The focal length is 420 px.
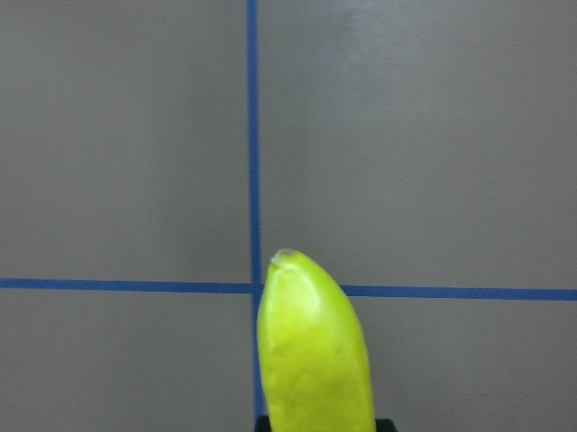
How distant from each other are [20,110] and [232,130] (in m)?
0.227

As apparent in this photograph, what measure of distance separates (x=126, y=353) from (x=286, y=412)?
0.343 metres

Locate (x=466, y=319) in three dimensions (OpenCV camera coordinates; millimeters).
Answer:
(158, 93, 370)

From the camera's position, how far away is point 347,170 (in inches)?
15.07

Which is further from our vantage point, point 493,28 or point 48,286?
point 48,286

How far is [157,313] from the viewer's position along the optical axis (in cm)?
41.0

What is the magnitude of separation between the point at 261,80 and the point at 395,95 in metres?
0.125

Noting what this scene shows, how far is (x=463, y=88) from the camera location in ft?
1.206

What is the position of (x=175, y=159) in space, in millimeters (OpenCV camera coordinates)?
(-111, -54, 406)

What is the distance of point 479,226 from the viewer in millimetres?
367

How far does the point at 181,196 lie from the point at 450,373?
11.72 inches

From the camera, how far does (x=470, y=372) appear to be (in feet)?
1.214

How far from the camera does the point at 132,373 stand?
0.414m

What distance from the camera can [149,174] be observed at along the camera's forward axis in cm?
41.0

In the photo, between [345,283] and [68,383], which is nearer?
[345,283]

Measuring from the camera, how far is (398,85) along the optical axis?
0.376 metres

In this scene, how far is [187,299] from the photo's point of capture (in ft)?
1.331

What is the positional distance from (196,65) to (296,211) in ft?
0.560

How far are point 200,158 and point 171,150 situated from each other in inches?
1.20

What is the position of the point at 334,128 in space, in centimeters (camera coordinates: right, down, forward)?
(4.2, -8.0, 38.4)

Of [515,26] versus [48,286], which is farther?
[48,286]
